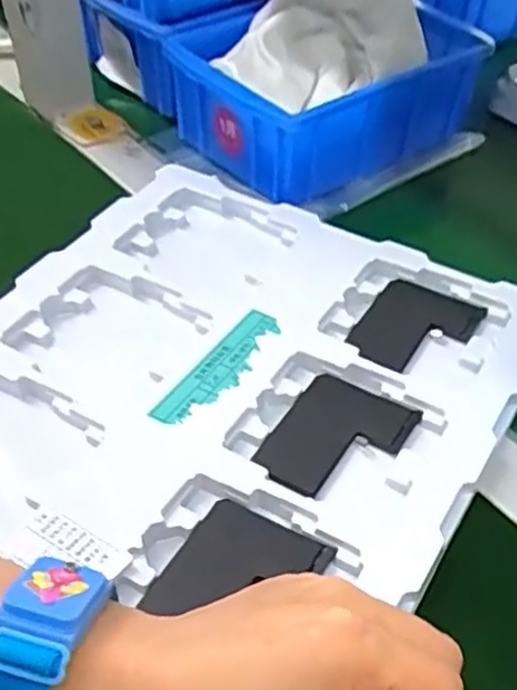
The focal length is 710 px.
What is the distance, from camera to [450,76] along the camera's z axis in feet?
1.842

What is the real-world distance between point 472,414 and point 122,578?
0.650 ft

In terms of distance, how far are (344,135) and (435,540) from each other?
0.297 meters

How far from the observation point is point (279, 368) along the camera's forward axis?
1.285 ft

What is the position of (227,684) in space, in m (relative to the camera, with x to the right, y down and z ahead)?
(-0.009, 0.100, 0.191)

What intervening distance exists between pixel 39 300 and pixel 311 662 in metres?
0.294

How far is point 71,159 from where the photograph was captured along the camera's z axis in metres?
0.583

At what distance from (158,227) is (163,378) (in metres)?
0.146

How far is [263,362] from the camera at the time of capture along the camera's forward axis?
0.392 meters

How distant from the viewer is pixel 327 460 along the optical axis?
1.153 feet

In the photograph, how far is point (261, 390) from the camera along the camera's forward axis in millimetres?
378

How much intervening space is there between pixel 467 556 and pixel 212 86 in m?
0.349

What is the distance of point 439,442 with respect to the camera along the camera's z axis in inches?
14.09

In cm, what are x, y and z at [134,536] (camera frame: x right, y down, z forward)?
(-5.5, 8.5, 30.3)

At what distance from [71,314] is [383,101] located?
0.830 ft

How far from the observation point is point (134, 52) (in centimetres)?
59.6

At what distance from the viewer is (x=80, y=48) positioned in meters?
0.684

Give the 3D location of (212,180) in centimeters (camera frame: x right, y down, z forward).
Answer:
(-3.1, -10.0, 52.6)
